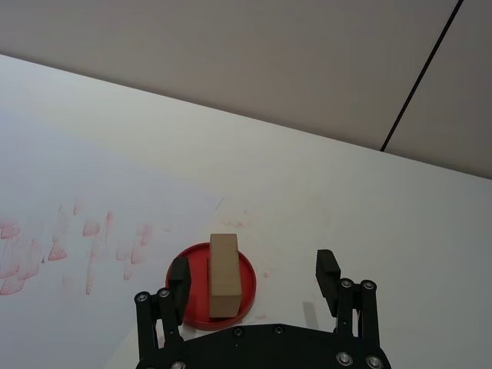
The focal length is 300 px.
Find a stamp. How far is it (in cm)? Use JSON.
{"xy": [224, 274], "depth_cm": 18.9}
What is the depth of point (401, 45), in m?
0.312
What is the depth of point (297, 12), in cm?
31.8
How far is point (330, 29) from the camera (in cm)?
32.1
